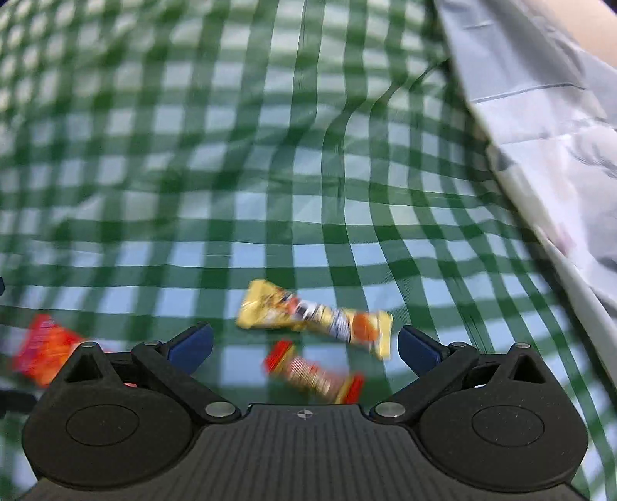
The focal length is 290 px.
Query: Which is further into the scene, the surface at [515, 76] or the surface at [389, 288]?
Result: surface at [515, 76]
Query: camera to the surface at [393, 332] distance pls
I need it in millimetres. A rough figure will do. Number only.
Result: 216
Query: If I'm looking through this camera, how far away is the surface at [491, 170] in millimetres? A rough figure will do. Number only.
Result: 390
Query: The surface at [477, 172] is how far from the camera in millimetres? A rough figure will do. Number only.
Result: 389
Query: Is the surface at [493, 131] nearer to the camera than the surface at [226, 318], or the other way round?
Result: surface at [226, 318]
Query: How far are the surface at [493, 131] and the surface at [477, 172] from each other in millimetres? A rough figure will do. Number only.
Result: 90
